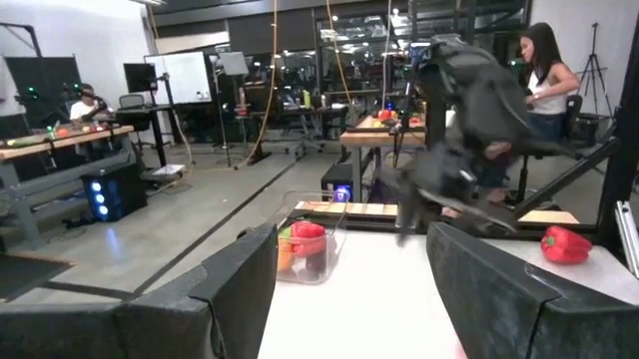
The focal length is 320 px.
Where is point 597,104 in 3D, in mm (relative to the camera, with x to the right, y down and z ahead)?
(3769, -1076, 4381)

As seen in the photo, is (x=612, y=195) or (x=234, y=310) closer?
(x=234, y=310)

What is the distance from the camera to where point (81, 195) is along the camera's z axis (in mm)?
3163

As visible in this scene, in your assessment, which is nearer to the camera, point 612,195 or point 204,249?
point 612,195

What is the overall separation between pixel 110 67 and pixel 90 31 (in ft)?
1.585

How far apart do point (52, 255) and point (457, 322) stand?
3.381 m

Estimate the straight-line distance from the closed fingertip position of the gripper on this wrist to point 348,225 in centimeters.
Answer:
75.5

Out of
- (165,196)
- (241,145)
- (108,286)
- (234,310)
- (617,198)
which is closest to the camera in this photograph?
(234,310)

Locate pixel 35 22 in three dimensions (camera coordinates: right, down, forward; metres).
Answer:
(-3.422, -1.908, 3.812)

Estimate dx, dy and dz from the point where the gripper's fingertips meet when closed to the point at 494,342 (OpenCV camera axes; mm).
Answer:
(28, 17, -38)

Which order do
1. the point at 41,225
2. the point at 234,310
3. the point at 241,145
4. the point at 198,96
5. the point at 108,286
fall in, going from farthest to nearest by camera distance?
the point at 241,145 > the point at 198,96 > the point at 41,225 > the point at 108,286 > the point at 234,310

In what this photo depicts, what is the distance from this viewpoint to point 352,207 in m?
0.965

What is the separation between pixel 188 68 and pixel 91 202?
2214mm

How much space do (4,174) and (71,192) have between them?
0.565 m

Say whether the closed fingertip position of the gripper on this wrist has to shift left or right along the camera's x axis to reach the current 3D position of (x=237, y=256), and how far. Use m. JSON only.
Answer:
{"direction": "left", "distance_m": 0.031}

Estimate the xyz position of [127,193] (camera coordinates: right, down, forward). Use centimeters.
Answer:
(-197.4, 11.6, 323.7)

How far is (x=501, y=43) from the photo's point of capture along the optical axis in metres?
4.464

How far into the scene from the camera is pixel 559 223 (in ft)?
2.525

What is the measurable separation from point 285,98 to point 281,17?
121.8cm

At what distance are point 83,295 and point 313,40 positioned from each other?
3936 mm

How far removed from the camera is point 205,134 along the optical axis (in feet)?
16.635

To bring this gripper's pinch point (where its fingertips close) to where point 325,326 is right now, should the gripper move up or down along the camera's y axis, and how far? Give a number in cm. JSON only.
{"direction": "down", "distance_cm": 21.9}

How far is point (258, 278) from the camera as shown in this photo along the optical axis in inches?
3.26

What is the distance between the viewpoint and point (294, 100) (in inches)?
170.54

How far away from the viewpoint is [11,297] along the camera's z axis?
2090mm

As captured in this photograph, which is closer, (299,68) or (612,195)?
(612,195)

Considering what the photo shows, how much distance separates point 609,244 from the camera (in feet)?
2.246
